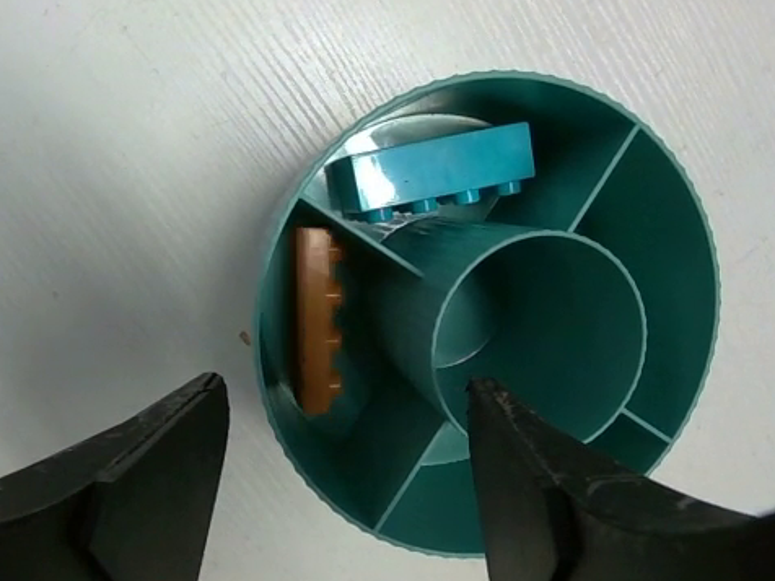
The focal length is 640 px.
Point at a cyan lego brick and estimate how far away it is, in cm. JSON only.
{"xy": [415, 178], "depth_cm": 21.0}
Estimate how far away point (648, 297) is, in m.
0.227
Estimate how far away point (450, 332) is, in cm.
26.4
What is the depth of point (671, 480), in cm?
32.8
